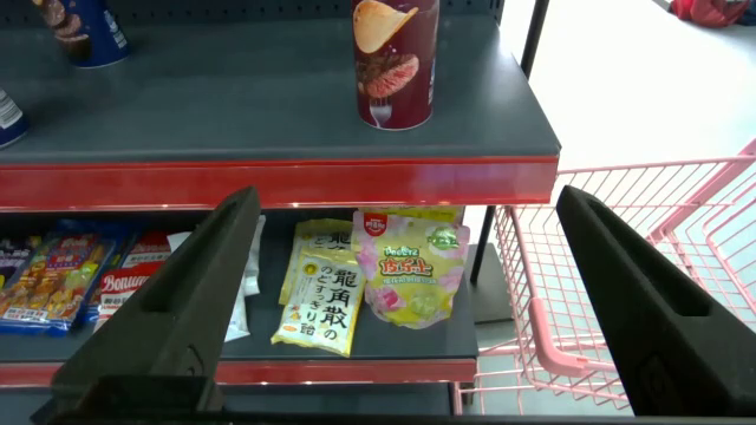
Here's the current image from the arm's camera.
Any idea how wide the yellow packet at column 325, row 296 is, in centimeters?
11.7

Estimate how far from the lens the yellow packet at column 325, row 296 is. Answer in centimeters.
66.5

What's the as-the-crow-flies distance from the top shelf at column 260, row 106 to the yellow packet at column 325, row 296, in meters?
0.392

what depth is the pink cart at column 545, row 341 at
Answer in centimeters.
41.3

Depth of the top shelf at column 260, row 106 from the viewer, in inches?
14.1

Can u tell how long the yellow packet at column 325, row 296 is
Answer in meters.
0.177

